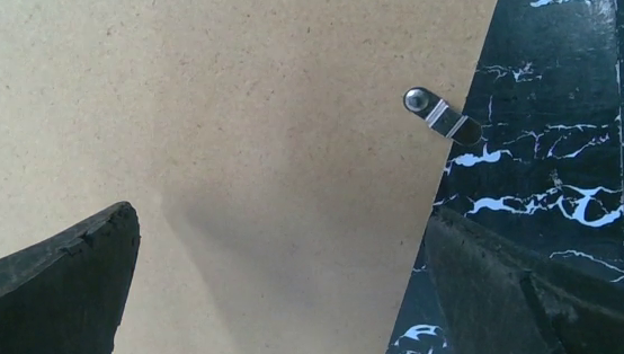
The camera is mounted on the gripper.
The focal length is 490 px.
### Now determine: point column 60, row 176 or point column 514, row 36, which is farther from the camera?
point column 514, row 36

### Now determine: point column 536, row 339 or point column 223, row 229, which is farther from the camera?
point column 223, row 229

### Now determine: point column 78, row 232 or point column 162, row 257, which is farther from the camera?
point column 162, row 257

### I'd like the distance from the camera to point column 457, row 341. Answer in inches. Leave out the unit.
4.9

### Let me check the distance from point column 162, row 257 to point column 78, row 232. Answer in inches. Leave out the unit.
2.2

